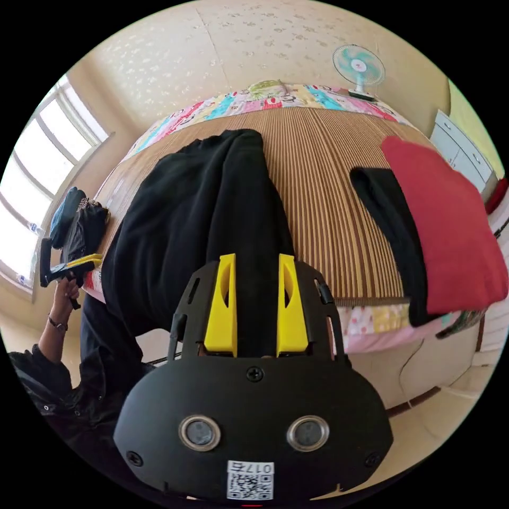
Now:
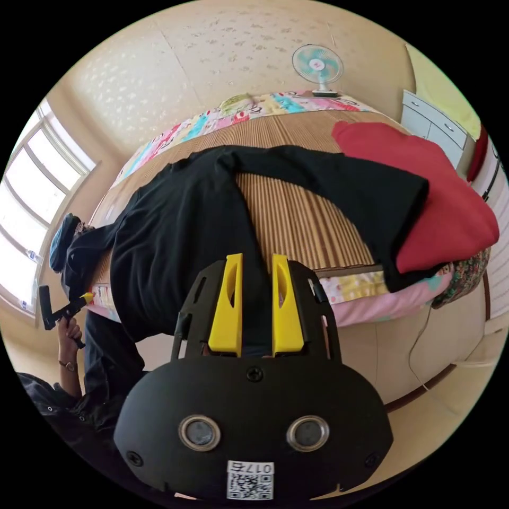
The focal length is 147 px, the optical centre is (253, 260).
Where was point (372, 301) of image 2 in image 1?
[395, 333]
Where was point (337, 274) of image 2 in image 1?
[371, 304]
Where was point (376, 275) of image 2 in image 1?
[403, 308]
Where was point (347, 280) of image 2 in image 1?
[379, 312]
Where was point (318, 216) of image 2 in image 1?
[361, 236]
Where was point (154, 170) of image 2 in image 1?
[170, 147]
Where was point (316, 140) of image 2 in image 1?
[357, 145]
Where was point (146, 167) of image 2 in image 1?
[162, 143]
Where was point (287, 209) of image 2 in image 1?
[329, 221]
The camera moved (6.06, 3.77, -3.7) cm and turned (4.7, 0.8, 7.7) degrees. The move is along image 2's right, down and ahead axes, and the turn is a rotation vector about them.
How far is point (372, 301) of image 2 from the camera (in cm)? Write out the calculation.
Match in image 1: (395, 333)
Lens distortion: too large to triangulate
Estimated depth ≈ 19.5 cm
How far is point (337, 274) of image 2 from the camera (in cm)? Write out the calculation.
Match in image 1: (371, 304)
Lens distortion: too large to triangulate
Estimated depth ≈ 22.5 cm
